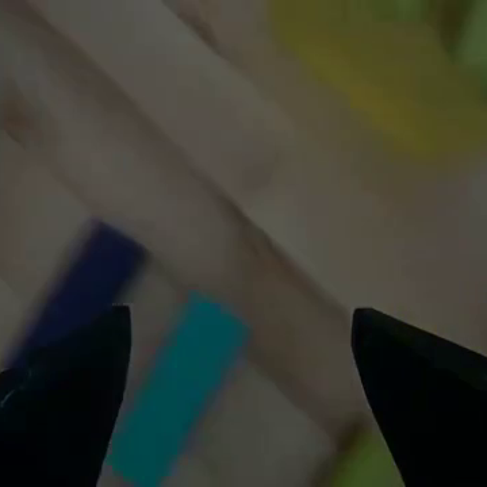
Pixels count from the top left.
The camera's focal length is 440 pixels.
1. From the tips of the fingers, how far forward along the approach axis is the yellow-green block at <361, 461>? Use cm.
4.5
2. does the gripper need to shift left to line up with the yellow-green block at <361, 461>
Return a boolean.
False
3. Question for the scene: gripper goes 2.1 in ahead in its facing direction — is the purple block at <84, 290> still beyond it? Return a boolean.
True
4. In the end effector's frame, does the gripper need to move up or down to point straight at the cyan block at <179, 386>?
down
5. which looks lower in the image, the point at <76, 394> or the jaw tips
The point at <76, 394>
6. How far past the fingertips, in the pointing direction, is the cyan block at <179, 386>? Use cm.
5.4
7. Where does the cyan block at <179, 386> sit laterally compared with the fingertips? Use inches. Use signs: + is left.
+0.8
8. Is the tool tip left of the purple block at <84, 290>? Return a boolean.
False
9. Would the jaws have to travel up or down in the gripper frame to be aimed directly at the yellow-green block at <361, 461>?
down
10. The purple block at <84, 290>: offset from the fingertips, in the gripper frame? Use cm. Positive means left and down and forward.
(+6.3, +3.1, +7.8)
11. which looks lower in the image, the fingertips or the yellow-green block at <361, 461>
The yellow-green block at <361, 461>
